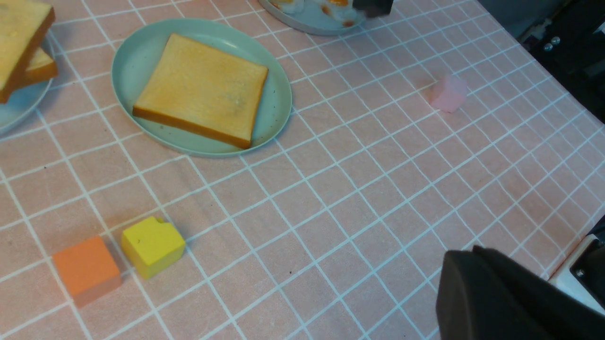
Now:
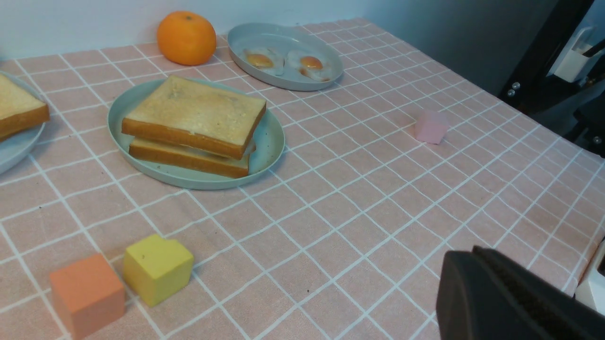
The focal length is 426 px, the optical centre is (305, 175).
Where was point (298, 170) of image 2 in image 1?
[302, 137]
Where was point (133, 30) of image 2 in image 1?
out of view
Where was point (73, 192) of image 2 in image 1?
[76, 152]
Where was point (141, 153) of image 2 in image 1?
[145, 114]
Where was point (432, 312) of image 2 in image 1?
[401, 300]
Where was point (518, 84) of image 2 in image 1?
[558, 39]
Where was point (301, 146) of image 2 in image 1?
[308, 107]
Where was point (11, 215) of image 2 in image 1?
[17, 174]
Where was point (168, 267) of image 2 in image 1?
[161, 253]
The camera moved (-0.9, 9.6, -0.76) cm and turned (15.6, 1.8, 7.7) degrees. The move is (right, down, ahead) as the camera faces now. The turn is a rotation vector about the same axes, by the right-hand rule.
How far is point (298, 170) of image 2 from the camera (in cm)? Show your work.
Match in image 1: (302, 137)
Lens distortion: small
Without the rotation = (302, 137) rotated by (-15.6, -1.8, -7.7) degrees = (291, 255)
Disparity in y = 255 - 170 = 85 px
Pixels from centre = 255 - 175 = 80 px
Depth = (focal length * move down - pixels from centre * move ahead) / disparity = (426 * 9.6 - 80 * (-0.76)) / 85 = (4089.6 - (-60.8)) / 85 = 4150.4 / 85 = 48.8 cm
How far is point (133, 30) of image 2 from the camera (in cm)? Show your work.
Match in image 1: out of view, so can't triangulate
Depth ~ 58.4 cm
